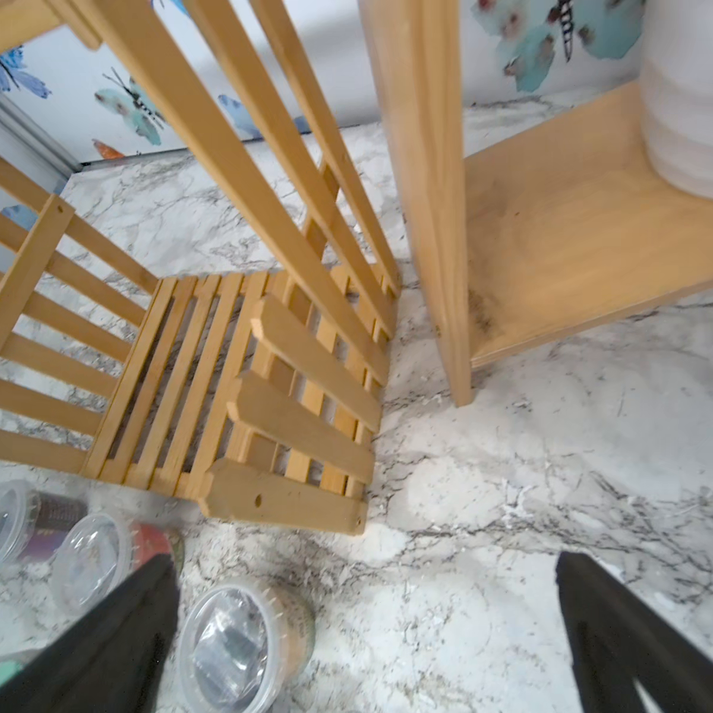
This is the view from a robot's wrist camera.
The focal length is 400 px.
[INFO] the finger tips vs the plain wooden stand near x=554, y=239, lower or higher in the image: lower
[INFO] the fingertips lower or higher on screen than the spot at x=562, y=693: higher
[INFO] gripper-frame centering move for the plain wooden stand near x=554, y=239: right by 0.121 meters, up by 0.036 meters
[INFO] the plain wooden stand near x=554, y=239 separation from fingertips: 0.229 meters
